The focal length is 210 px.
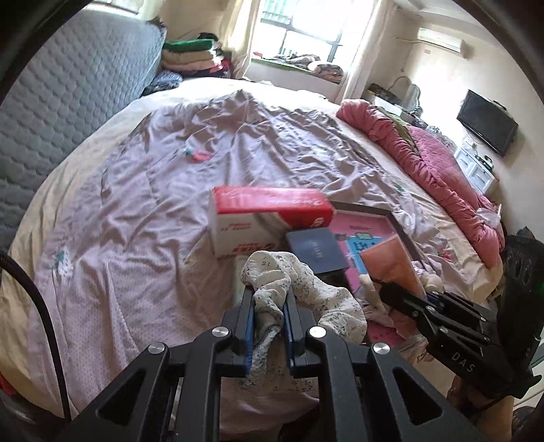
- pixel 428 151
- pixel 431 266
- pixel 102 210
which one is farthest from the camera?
pixel 428 151

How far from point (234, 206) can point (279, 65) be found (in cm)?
298.7

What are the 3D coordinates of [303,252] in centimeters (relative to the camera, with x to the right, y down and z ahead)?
(4.3, 1.9, 26.7)

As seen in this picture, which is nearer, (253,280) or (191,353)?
(191,353)

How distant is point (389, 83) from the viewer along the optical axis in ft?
7.502

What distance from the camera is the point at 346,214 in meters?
0.425

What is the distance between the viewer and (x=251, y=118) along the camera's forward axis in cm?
65.3

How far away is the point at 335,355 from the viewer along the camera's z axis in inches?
2.53

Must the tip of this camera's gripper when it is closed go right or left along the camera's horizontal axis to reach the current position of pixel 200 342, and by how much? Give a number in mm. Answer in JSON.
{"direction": "left", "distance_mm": 27}

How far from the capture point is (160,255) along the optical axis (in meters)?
0.266

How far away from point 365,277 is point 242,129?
542 mm

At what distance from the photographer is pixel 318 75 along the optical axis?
228.3cm

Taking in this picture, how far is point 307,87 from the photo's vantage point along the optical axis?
2.416 meters

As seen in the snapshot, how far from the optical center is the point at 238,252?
29.6 centimetres

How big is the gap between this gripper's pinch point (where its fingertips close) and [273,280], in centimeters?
2.1

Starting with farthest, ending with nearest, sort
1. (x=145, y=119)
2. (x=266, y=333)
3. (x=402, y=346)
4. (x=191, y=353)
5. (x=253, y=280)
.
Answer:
1. (x=145, y=119)
2. (x=402, y=346)
3. (x=253, y=280)
4. (x=266, y=333)
5. (x=191, y=353)

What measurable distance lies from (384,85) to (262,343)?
3863 mm

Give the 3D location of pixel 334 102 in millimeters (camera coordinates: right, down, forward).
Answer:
(999, -2086, 2618)

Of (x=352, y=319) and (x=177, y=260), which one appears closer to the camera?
(x=352, y=319)

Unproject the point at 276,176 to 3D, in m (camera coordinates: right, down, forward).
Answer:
(0.016, -0.146, 0.481)

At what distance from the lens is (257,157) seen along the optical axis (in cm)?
50.0

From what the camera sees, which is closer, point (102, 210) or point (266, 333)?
point (266, 333)

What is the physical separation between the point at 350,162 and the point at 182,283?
2.089 ft

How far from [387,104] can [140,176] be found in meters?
3.177

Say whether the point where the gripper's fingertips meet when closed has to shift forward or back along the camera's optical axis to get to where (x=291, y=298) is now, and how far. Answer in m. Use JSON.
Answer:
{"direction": "back", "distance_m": 0.027}

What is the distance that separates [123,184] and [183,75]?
1566 millimetres

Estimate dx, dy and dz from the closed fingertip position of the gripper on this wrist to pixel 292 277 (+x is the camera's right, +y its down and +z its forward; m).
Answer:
(0.014, -0.010, -0.005)
